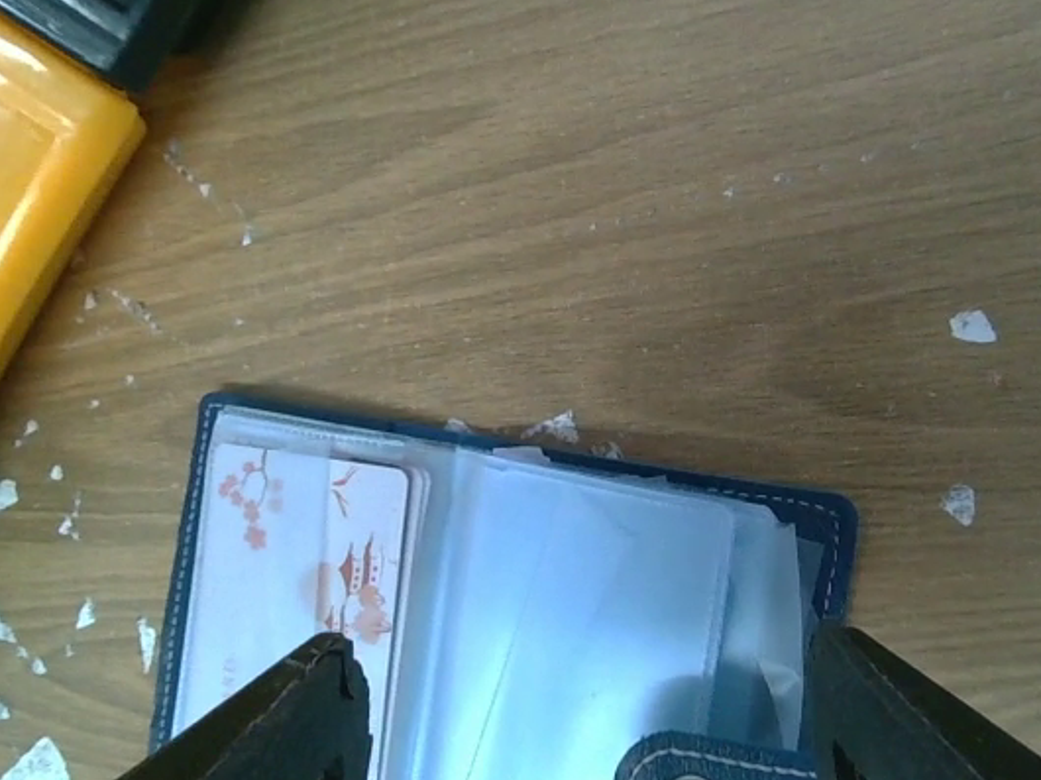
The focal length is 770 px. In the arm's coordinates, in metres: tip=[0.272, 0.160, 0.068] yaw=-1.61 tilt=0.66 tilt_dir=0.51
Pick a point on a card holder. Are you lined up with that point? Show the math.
Card holder: pixel (578, 606)
Going straight down, the gripper lands at: (684, 616)
Gap right in the image: about -0.021 m
Gap up in the image: about 0.001 m
Image right, in the arm's axes = (cos(yaw), sin(yaw)) = (cos(-1.61), sin(-1.61)) = (-0.039, -0.999)
Image up, in the arm's axes = (-sin(yaw), cos(yaw)) = (0.999, -0.039)
Move = gap right * image right + gap up * image up = -0.021 * (-0.039, -0.999) + 0.001 * (0.999, -0.039) = (0.002, 0.021) m
New position = tip + move = (0.272, 0.160) + (0.002, 0.021) = (0.274, 0.181) m
Distance to move = sqrt(0.002^2 + 0.021^2) = 0.021 m
Lined up (within 0.02 m)? 0.021 >= 0.02, so no
